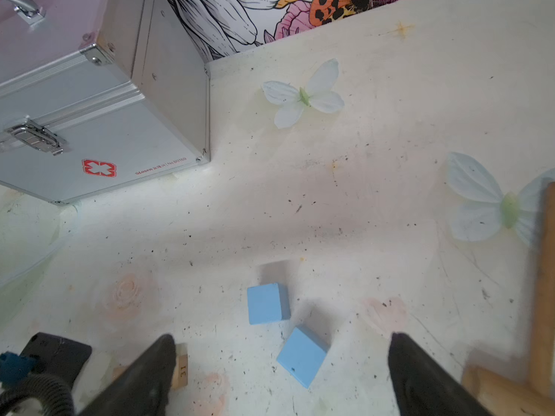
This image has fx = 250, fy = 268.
Input: Which direction, left or right, aligns the end effector with the wooden mallet at pixel (548, 271)? Answer in a sentence.
Output: For alignment with the wooden mallet at pixel (548, 271), the direction of travel is right.
